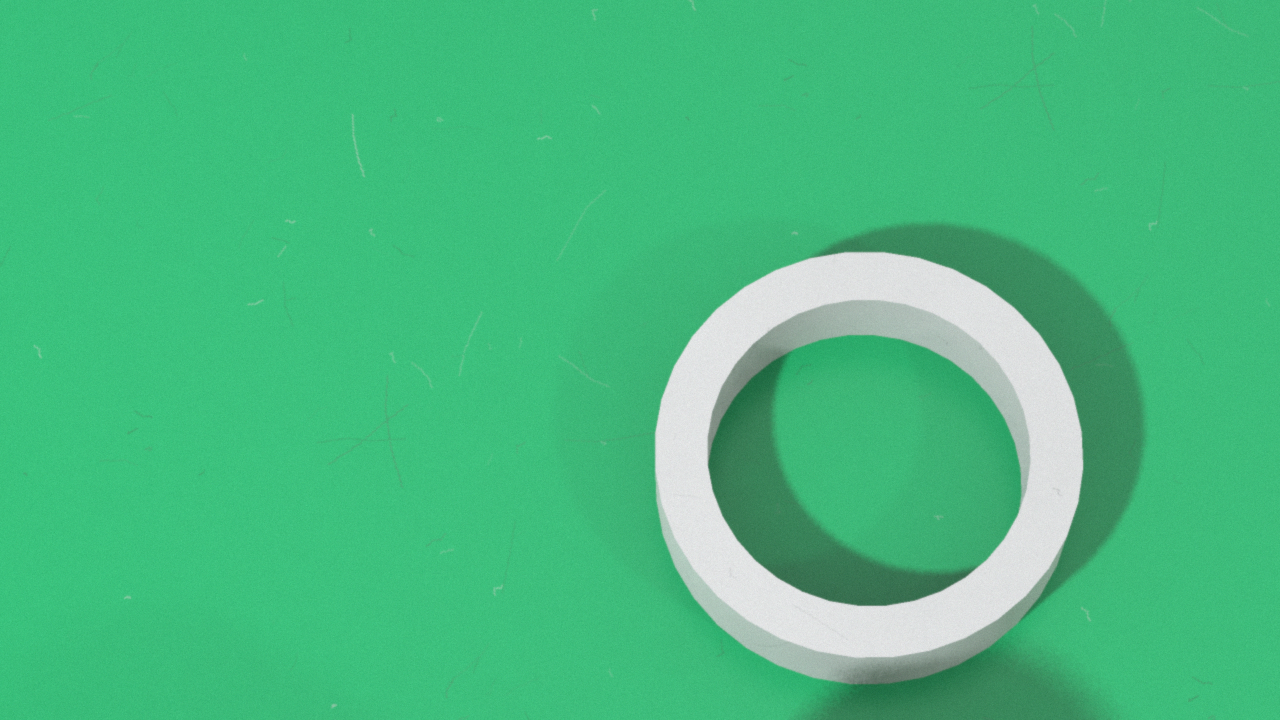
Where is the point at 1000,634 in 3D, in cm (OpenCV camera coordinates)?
(8.5, 6.5, 82.4)

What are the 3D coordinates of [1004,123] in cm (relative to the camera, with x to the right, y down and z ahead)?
(9.1, -5.9, 87.4)

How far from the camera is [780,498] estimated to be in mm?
841

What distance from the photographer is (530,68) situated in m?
0.881

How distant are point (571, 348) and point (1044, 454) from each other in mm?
120

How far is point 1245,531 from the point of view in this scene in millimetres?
836

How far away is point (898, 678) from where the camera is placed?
0.822m

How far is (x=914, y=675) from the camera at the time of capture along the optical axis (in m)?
0.822

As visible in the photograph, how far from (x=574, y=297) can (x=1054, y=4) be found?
14.5 centimetres

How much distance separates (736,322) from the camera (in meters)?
0.831

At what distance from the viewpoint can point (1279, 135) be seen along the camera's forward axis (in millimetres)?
871

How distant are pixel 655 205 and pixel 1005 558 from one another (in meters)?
0.131

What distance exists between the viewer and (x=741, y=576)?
0.809 meters

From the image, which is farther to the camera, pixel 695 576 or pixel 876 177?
pixel 876 177

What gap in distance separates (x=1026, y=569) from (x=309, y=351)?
7.25 inches

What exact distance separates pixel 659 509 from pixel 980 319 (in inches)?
3.50

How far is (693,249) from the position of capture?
86.3 centimetres

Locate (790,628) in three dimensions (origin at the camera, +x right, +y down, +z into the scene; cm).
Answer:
(3.5, 6.2, 80.5)

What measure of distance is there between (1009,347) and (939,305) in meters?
0.020
